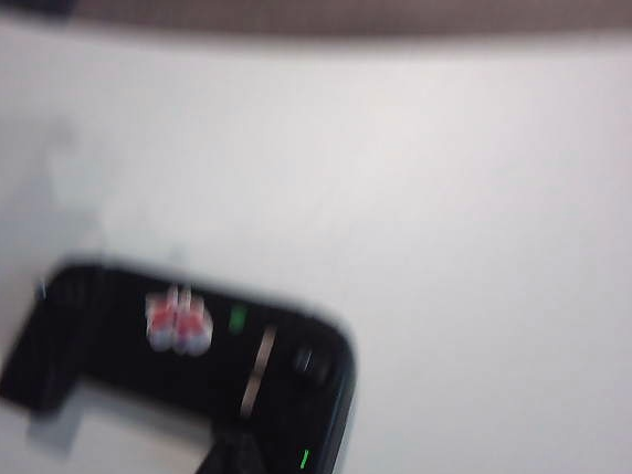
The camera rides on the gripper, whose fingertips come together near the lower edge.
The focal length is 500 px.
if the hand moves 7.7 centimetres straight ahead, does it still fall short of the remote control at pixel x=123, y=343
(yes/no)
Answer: yes
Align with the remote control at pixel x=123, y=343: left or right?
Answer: left
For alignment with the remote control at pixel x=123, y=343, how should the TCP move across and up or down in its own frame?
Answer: left 9.7 centimetres, down 12.8 centimetres
